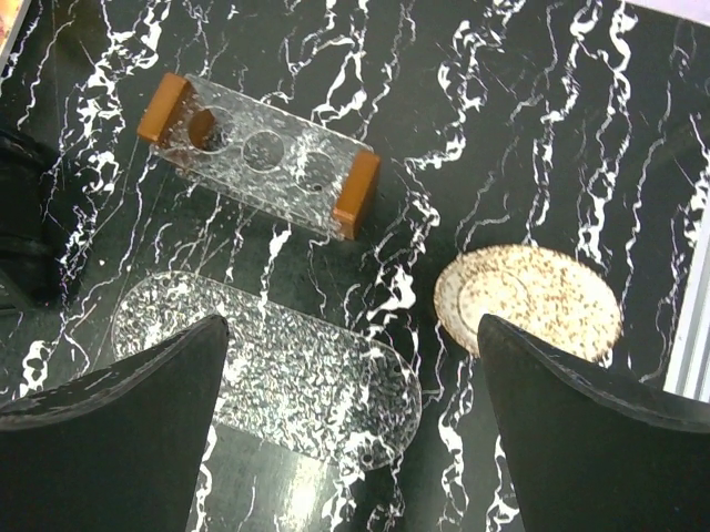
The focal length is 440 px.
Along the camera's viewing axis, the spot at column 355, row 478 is 39.1 centimetres out.
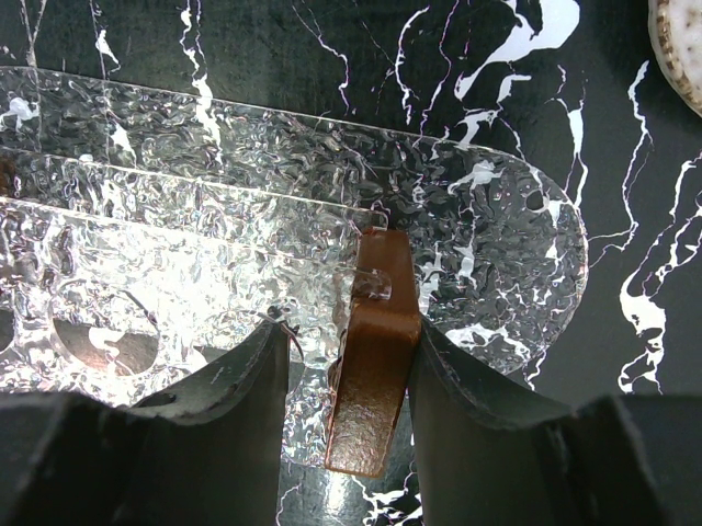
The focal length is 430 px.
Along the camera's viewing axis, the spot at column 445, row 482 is 8.8 centimetres out.
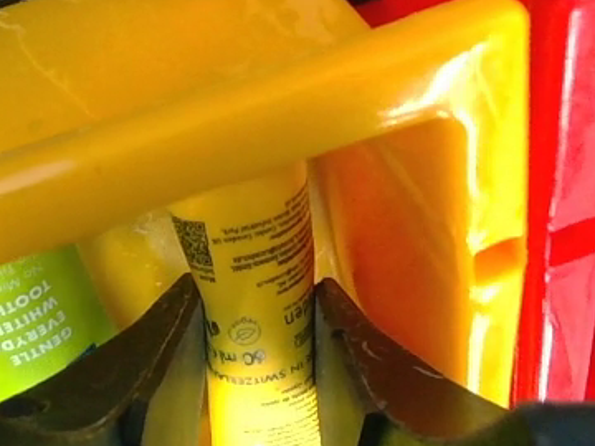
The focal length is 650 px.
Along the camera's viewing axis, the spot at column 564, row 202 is 7.8 centimetres out.
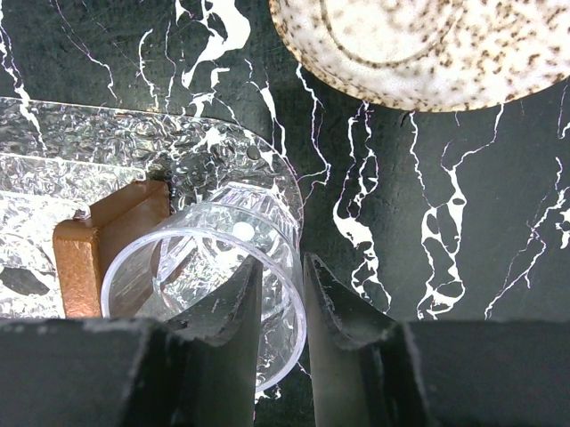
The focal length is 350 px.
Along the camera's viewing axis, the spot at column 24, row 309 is 26.5 centimetres out.
